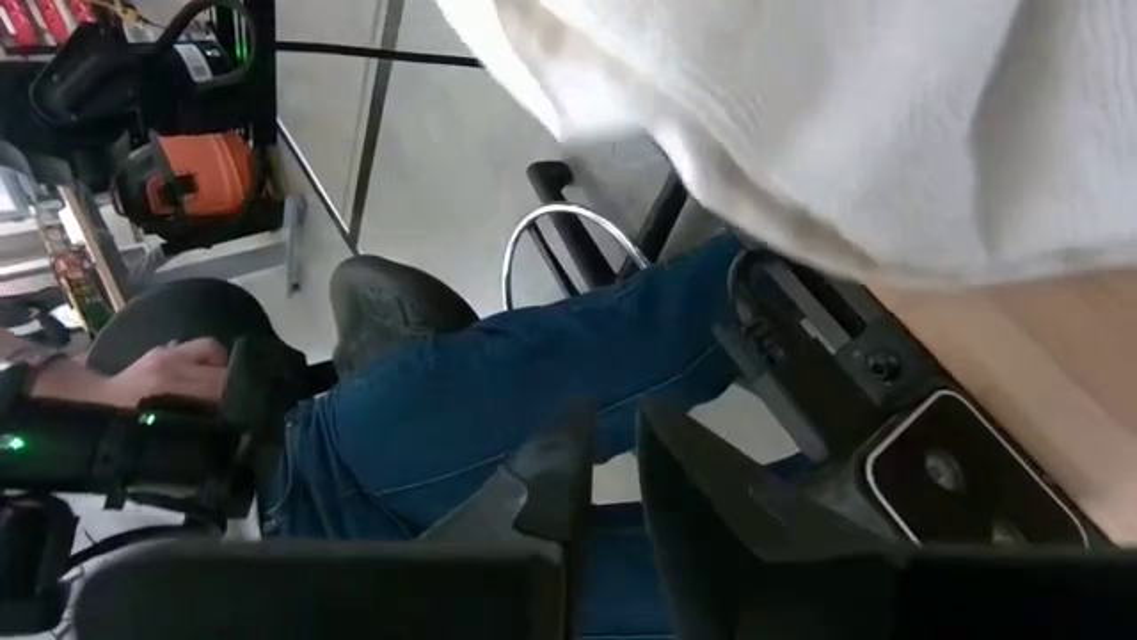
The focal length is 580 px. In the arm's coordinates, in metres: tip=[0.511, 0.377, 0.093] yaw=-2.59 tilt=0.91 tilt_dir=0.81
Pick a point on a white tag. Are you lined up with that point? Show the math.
White tag: at (190, 54)
Spot straight below the gripper: (843, 286)
Offset right in the image ≈ -0.446 m
Offset up in the image ≈ 0.017 m
Image right, in the arm's axes = (cos(yaw), sin(yaw)) = (cos(-2.59), sin(-2.59)) = (-0.852, -0.524)
Image up, in the arm's axes = (-sin(yaw), cos(yaw)) = (0.524, -0.852)
Move = offset right * image right + offset up * image up = -0.446 * (-0.852, -0.524) + 0.017 * (0.524, -0.852) = (0.389, 0.219) m
New position = tip + move = (0.511, 0.377) + (0.389, 0.219) = (0.900, 0.596) m
Length of the move = sqrt(0.389^2 + 0.219^2) = 0.446 m
Lined up (within 0.02 m)? 0.446 >= 0.02, so no
